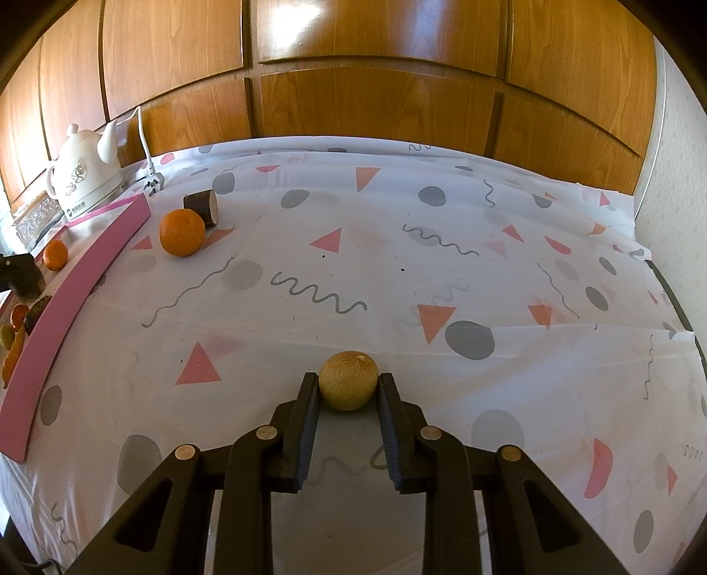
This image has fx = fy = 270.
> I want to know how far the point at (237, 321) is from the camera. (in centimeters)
approx. 14.9 cm
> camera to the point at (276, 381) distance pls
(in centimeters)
approx. 12.5 cm
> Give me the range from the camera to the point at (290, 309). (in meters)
approx. 0.157 m
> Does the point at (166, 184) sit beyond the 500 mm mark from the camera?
no
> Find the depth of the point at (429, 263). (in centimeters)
approx. 19.0 cm
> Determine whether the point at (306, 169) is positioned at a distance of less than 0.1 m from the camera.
no
